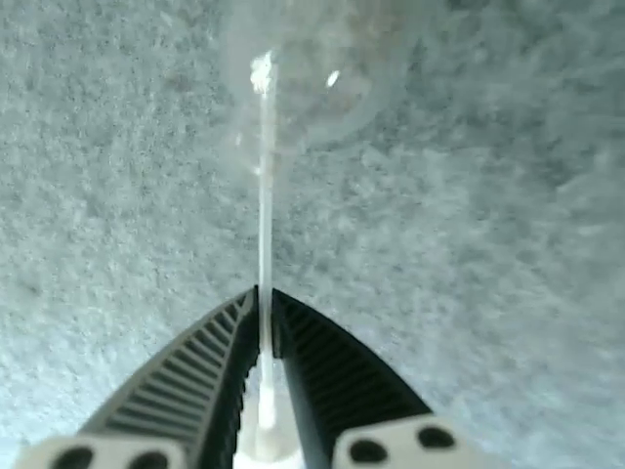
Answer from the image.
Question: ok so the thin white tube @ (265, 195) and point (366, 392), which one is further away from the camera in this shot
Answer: thin white tube @ (265, 195)

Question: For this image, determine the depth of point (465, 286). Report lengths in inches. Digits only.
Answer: 7.4

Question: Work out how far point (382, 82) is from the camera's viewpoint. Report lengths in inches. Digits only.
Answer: 6.8

